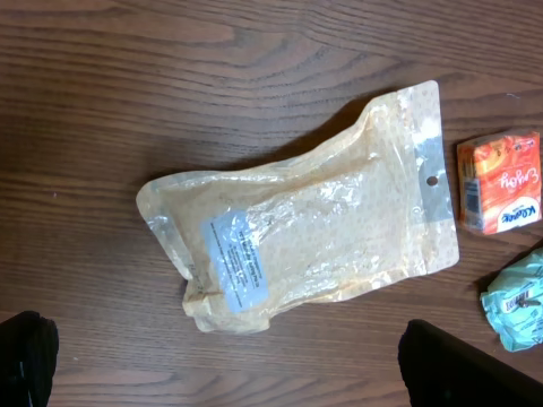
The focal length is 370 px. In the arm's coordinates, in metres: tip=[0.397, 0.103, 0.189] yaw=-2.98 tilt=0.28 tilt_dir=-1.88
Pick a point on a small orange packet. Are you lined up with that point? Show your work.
Small orange packet: at (498, 157)
Going straight down, the gripper lands at: (192, 203)
Gap right in the image ≈ 0.234 m
Gap up in the image ≈ 0.033 m
Image right, in the arm's axes = (cos(yaw), sin(yaw)) = (cos(-2.98), sin(-2.98)) = (-0.987, -0.161)
Image up, in the arm's axes = (-sin(yaw), cos(yaw)) = (0.161, -0.987)
Move = gap right × image right + gap up × image up = 0.234 × (-0.987, -0.161) + 0.033 × (0.161, -0.987) = (-0.226, -0.070) m
Goal = tip + move = (0.397, 0.103) + (-0.226, -0.070) = (0.171, 0.033) m
Length of the move = √((-0.226)² + (-0.070)²) = 0.237 m
Lined up (within 0.02 m)? 0.237 ≥ 0.02, so no
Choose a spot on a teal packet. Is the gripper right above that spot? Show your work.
Teal packet: at (533, 300)
Going straight down, the gripper lands at: (192, 203)
Gap right in the image ≈ 0.300 m
Gap up in the image ≈ -0.092 m
Image right, in the arm's axes = (cos(yaw), sin(yaw)) = (cos(-2.98), sin(-2.98)) = (-0.987, -0.161)
Image up, in the arm's axes = (-sin(yaw), cos(yaw)) = (0.161, -0.987)
Move = gap right × image right + gap up × image up = 0.300 × (-0.987, -0.161) + (-0.092) × (0.161, -0.987) = (-0.311, 0.043) m
Goal = tip + move = (0.397, 0.103) + (-0.311, 0.043) = (0.086, 0.146) m
Length of the move = √((-0.311)² + 0.043²) = 0.314 m
Lined up (within 0.02 m)? 0.314 ≥ 0.02, so no
